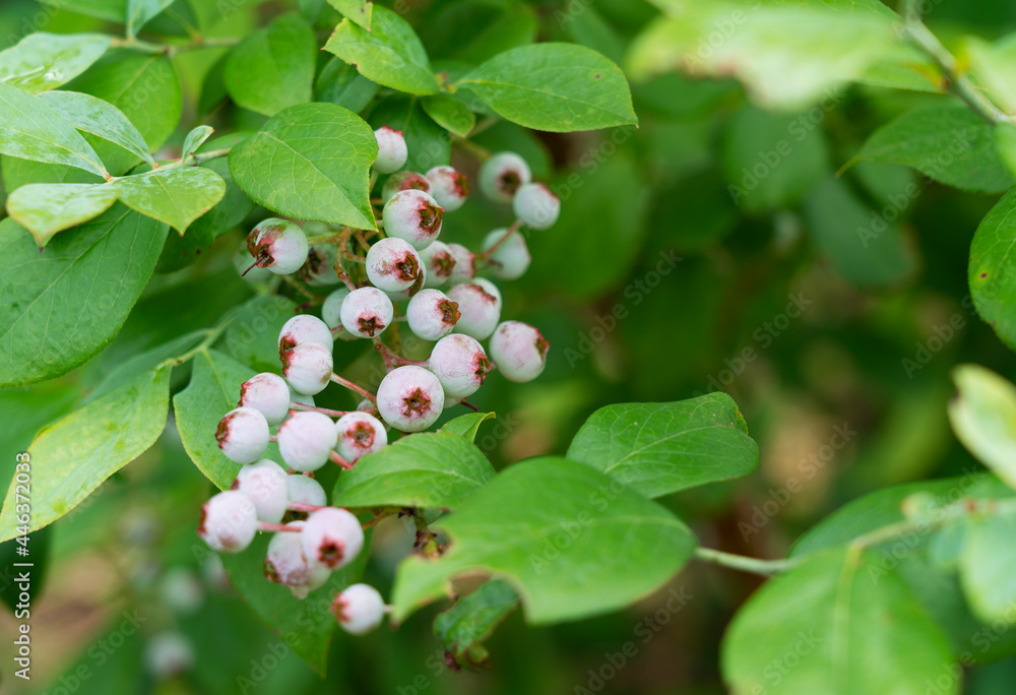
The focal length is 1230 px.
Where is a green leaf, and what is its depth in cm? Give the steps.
Position in the image: (554, 543)
Edges: (401, 564), (691, 533)
Size in the image = √((691 - 401)² + (564 - 533)²) = 292 px
Actual size ≈ 4.6 cm
Distance = focal length · actual size / size in the image = 1230 · 4.6 / 292 = 19.4 cm
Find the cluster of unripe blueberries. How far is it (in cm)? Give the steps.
Position in the image: (405, 378)
Edges: (267, 577), (495, 154)
Size in the image = √((495 - 267)² + (577 - 154)²) = 481 px
Actual size ≈ 8.9 cm
Distance = focal length · actual size / size in the image = 1230 · 8.9 / 481 = 22.8 cm
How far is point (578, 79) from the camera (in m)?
0.250
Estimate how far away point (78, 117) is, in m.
0.235
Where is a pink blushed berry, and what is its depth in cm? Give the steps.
Position in the image: (409, 398)
Edges: (378, 386), (440, 411)
Size in the image = √((440 - 378)² + (411 - 386)²) = 67 px
Actual size ≈ 1.2 cm
Distance = focal length · actual size / size in the image = 1230 · 1.2 / 67 = 22.0 cm
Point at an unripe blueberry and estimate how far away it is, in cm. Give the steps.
Position in the image: (294, 563)
Edges: (275, 533), (310, 591)
Size in the image = √((310 - 275)² + (591 - 533)²) = 68 px
Actual size ≈ 1.1 cm
Distance = focal length · actual size / size in the image = 1230 · 1.1 / 68 = 19.9 cm
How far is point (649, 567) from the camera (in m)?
0.193
